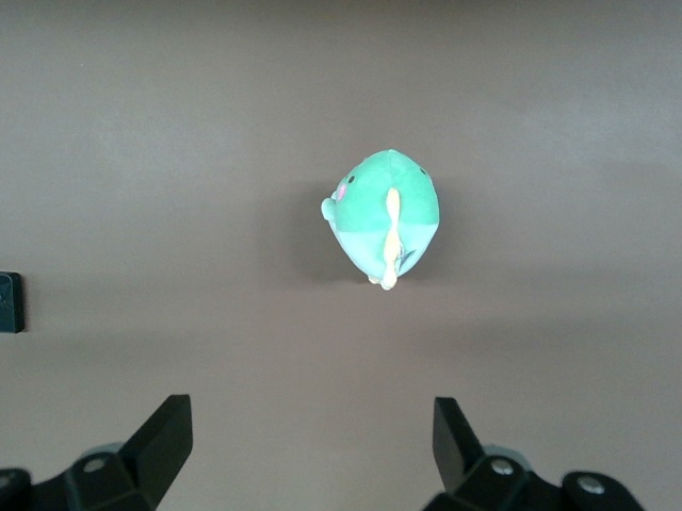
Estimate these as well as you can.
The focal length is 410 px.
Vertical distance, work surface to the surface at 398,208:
0.182 meters
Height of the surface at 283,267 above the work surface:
0.000 meters
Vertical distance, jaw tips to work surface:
0.401 meters
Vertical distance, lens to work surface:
0.554 meters
